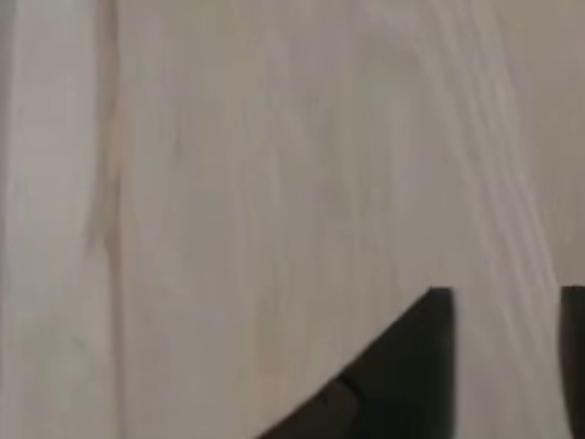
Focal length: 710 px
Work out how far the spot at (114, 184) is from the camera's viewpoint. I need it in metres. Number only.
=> 0.264
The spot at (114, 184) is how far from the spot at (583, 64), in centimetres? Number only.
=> 16.5
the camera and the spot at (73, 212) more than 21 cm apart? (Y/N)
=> Y
